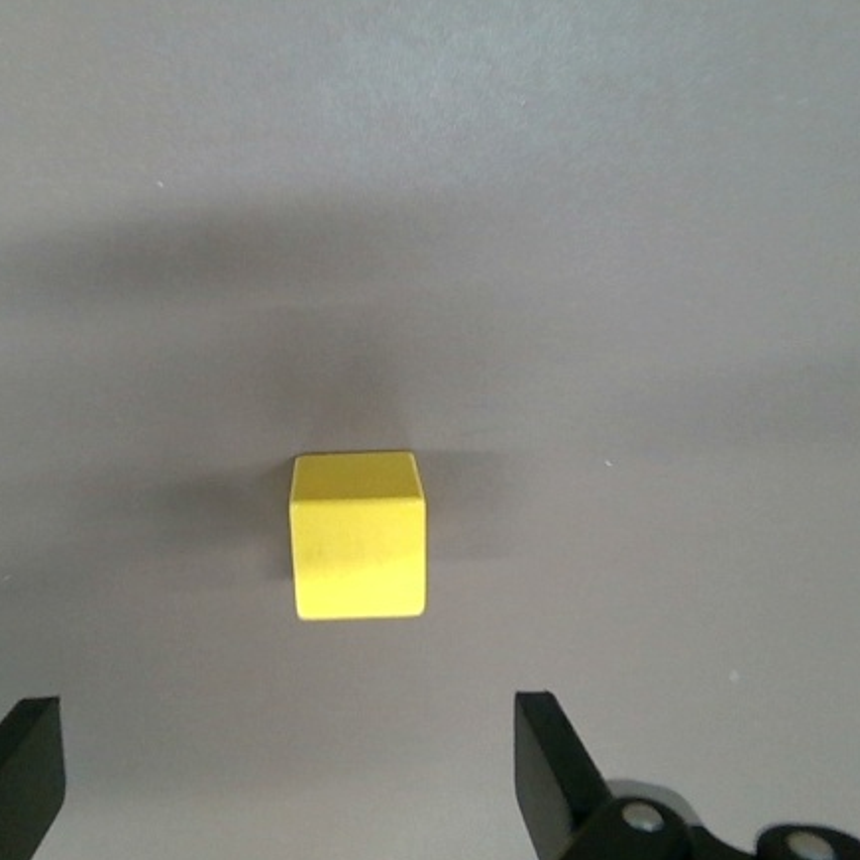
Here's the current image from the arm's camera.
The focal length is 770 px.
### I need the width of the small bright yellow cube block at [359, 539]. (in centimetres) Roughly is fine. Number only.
5

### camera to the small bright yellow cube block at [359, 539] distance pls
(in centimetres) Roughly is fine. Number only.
28

